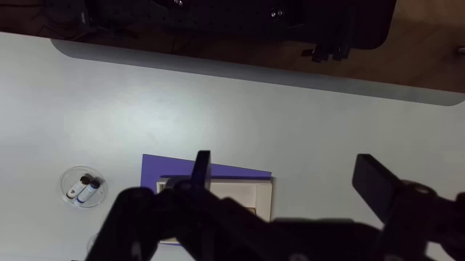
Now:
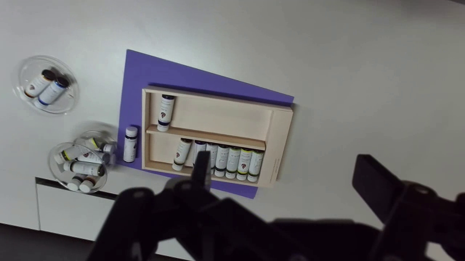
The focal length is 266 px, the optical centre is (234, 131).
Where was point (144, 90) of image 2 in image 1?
[157, 182]
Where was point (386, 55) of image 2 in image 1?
[332, 135]
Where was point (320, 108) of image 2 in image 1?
[292, 177]
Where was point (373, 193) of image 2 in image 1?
on the gripper
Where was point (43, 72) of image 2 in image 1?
[81, 179]
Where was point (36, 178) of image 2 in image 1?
out of view
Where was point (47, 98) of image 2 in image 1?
[83, 197]
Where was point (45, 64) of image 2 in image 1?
[81, 172]
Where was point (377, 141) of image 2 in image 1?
[342, 196]
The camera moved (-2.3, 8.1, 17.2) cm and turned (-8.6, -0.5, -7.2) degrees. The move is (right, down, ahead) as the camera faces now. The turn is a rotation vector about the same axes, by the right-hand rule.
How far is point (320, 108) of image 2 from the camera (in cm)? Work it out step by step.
In image 1: (292, 177)
Lens distortion: small
Corrected for the turn = (292, 177) rotated by (8.6, 0.5, 7.2) degrees = (290, 144)
Shift in y = 144 - 108 = 36 px
Pixels from centre = 144 - 131 = 13 px
Depth = (focal length × move down - pixels from centre × move ahead) / shift = (266 × 8.1 - 13 × 17.2) / 36 = (2154.6 - 223.6) / 36 = 1931 / 36 = 53.6 cm
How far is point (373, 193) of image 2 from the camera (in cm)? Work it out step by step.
In image 1: it moves with the camera, so can't triangulate
Depth ≈ 13.9 cm
